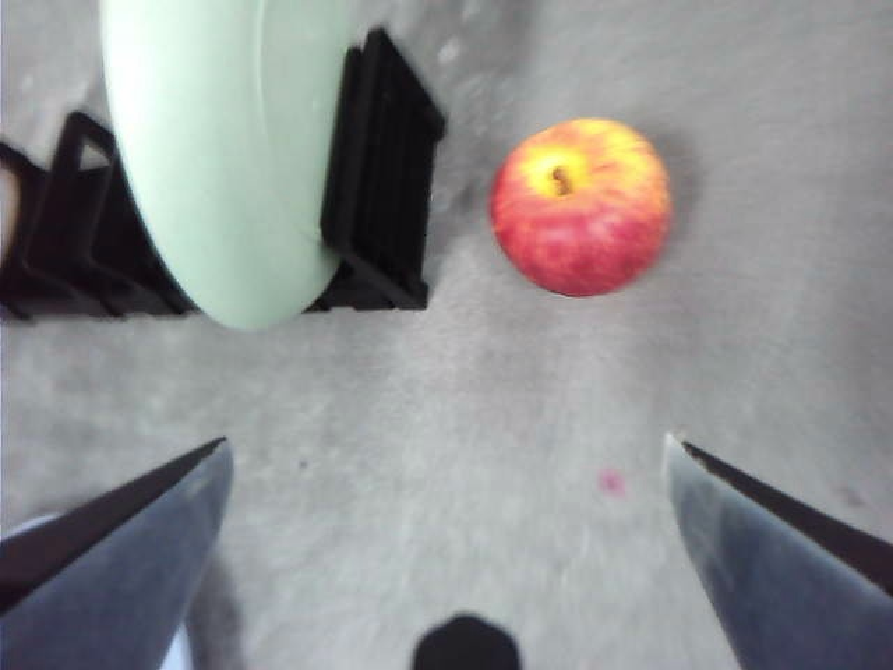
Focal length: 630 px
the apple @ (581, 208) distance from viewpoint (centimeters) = 24.9
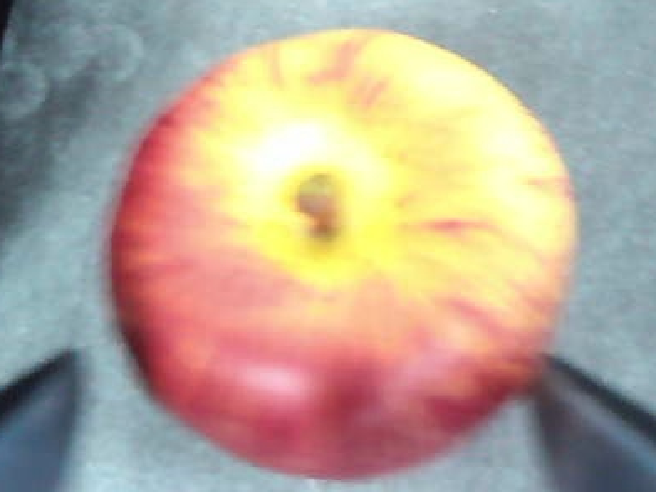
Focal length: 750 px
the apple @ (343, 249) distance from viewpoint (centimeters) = 10.4
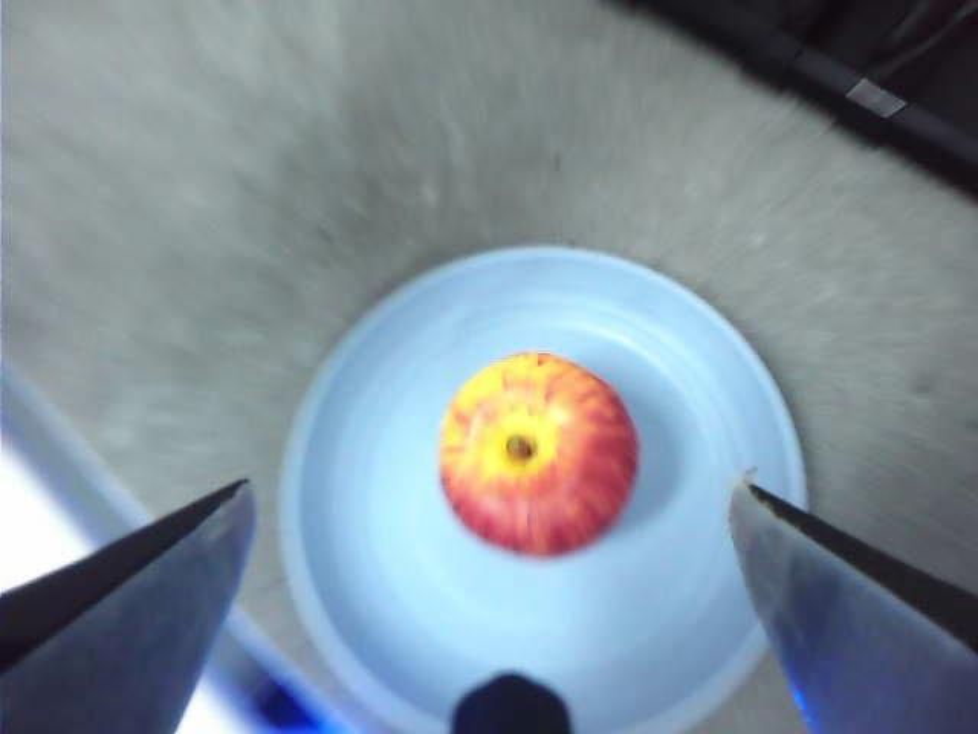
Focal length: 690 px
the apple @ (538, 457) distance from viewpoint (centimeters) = 21.6
